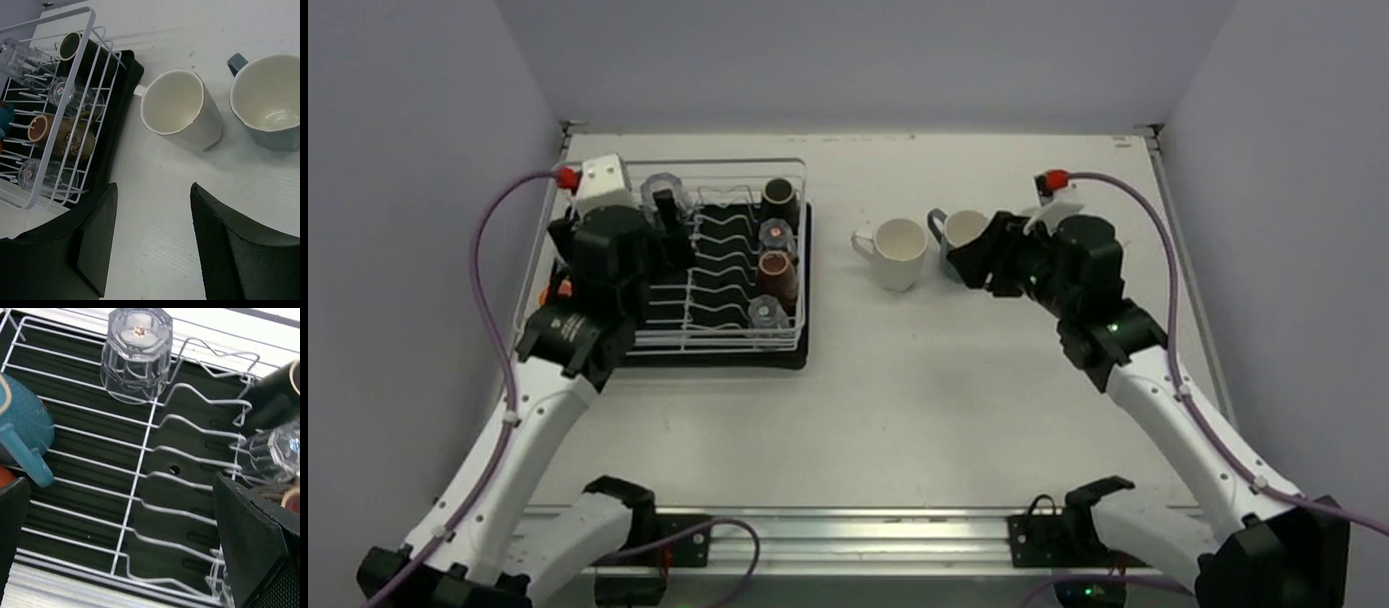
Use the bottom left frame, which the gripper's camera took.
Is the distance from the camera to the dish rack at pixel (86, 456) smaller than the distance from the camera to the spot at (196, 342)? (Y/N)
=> Y
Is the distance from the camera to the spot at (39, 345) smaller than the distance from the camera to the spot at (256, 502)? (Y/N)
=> N
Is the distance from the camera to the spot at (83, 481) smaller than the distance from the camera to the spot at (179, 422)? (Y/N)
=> Y
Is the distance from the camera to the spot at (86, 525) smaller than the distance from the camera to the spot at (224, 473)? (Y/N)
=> Y
